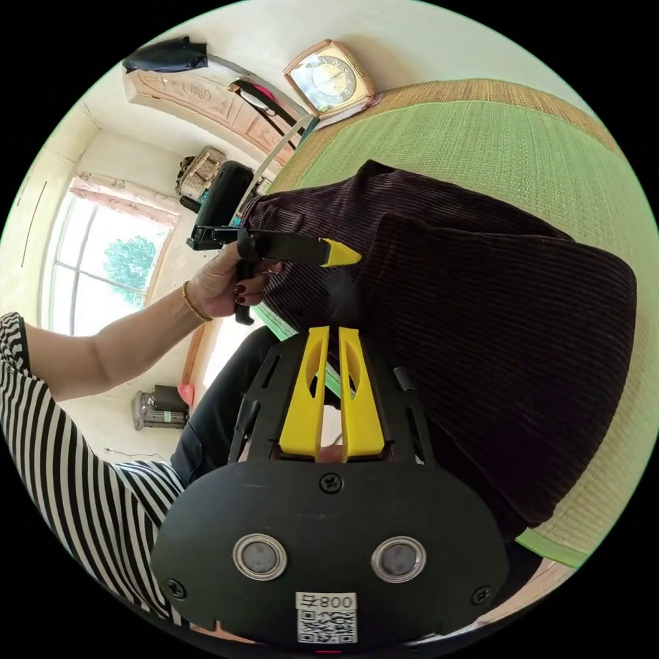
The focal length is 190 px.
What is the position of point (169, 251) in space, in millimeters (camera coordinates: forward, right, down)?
(1882, -2170, -1133)

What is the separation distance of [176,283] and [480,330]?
316.3cm

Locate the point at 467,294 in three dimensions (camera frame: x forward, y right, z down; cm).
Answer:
(15.4, 13.1, -3.9)

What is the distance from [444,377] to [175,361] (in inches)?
144.65

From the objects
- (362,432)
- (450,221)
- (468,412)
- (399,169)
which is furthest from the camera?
(399,169)

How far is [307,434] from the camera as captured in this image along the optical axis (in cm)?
6.3

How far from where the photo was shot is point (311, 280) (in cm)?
28.2

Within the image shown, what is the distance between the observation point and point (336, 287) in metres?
0.255

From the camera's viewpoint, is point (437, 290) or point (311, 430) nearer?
point (311, 430)

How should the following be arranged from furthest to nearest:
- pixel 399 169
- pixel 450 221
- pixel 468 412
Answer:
1. pixel 399 169
2. pixel 450 221
3. pixel 468 412

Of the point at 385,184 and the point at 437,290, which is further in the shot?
the point at 385,184

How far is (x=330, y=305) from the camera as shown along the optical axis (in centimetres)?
25.3

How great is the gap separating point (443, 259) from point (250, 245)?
0.192 metres

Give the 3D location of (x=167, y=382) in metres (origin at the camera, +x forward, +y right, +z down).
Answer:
(2.597, -2.886, 0.809)

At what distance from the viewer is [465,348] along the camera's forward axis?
148mm

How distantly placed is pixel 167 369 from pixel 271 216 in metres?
3.513

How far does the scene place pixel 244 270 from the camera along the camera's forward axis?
7.82 inches

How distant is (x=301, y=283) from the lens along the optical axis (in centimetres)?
29.2

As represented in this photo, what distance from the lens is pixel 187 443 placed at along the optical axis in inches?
9.75

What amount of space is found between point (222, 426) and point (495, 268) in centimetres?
41.7

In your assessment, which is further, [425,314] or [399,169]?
[399,169]

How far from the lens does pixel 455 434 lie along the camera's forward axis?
13.2cm
